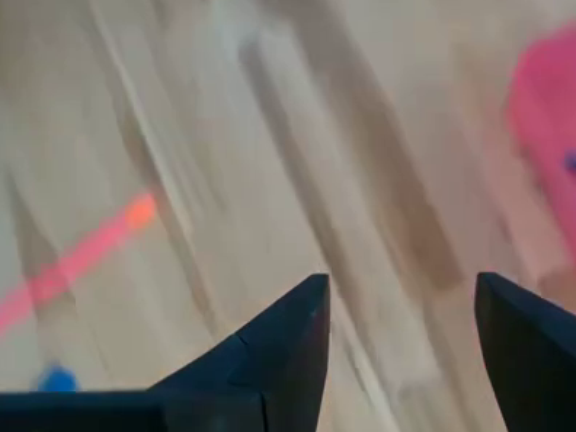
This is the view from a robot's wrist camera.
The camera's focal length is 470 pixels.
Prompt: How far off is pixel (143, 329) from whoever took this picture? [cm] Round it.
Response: It's 36 cm away.

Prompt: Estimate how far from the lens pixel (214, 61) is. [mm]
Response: About 367 mm.

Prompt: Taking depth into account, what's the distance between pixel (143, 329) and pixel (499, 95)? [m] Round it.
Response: The distance is about 0.31 m.

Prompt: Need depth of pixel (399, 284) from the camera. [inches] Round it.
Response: Approximately 13 in.

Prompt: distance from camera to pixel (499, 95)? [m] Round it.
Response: The depth is 0.33 m.

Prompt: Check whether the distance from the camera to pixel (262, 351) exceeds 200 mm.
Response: no

